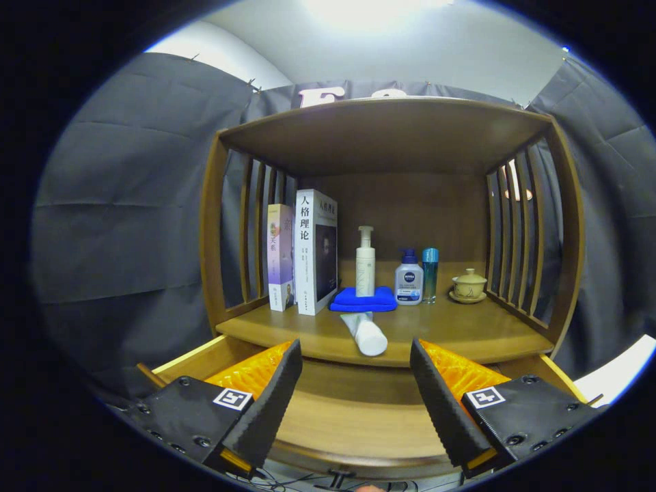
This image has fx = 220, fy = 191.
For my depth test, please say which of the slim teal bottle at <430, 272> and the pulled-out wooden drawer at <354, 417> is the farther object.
The slim teal bottle
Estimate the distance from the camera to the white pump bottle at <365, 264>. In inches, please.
18.9 inches
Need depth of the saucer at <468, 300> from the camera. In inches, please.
15.7 inches
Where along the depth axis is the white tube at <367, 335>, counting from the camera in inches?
9.7 inches
